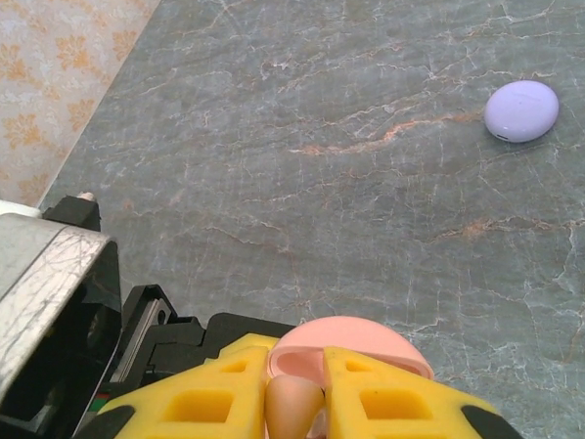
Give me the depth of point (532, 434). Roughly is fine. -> I'd estimate 23 cm.
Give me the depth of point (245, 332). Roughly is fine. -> I'd estimate 13 cm.
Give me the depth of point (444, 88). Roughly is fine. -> I'd estimate 34 cm.
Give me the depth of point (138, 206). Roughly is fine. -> I'd estimate 45 cm.
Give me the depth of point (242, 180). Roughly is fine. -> I'd estimate 40 cm.
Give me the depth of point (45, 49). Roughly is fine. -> I'd estimate 57 cm.
